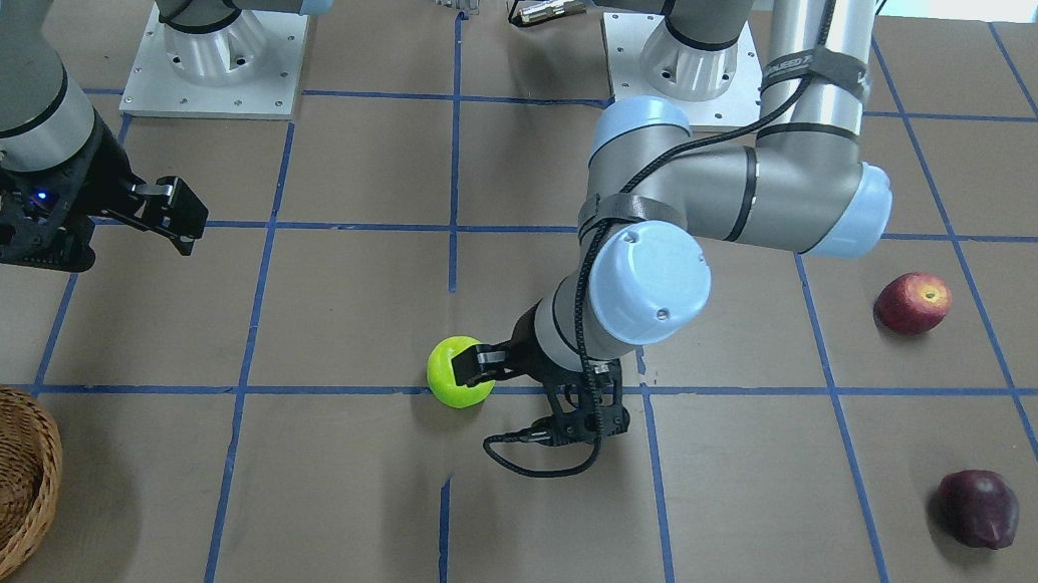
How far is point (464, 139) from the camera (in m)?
1.047
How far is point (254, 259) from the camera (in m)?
0.935
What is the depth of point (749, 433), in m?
0.842
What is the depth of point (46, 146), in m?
0.455
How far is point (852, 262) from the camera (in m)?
0.979
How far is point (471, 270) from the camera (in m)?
0.940
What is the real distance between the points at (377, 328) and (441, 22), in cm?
56.3
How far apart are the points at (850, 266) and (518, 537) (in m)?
0.591
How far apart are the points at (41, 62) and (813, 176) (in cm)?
51.5
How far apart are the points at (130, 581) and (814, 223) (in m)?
0.749
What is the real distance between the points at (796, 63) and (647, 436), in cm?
46.6
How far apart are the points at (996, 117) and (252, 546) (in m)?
1.254
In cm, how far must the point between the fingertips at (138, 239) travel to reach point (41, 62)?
24.6
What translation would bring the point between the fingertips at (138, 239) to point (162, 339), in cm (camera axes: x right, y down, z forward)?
-8.9, 10.9, 22.6
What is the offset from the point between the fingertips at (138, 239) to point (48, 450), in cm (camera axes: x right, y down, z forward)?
-13.9, 21.4, 8.7
